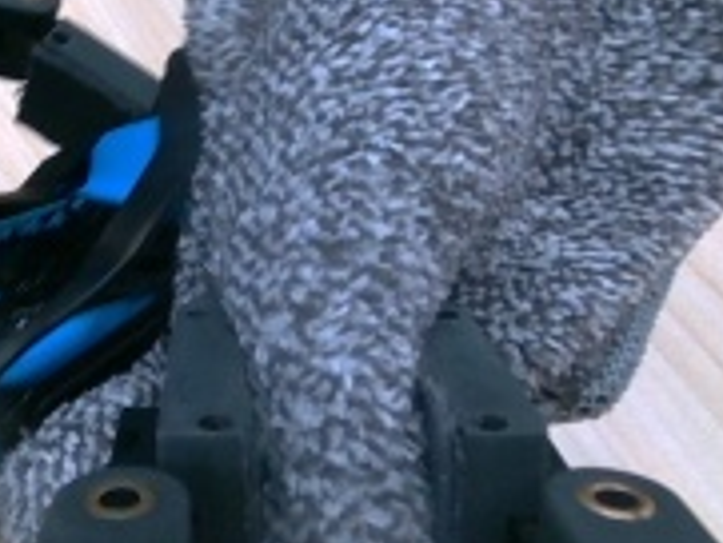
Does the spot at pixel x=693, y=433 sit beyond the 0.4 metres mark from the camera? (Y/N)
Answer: N.
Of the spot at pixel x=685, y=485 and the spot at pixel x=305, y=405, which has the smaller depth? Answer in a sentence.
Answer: Between the spot at pixel x=685, y=485 and the spot at pixel x=305, y=405, the lens is nearest to the spot at pixel x=305, y=405.
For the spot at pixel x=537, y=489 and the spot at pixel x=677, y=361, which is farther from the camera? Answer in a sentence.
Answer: Comparing how far the spot at pixel x=537, y=489 and the spot at pixel x=677, y=361 are from the camera, the farther is the spot at pixel x=677, y=361.
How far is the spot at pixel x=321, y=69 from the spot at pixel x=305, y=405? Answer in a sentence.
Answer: Measured point to point, the spot at pixel x=321, y=69 and the spot at pixel x=305, y=405 are 0.036 metres apart.
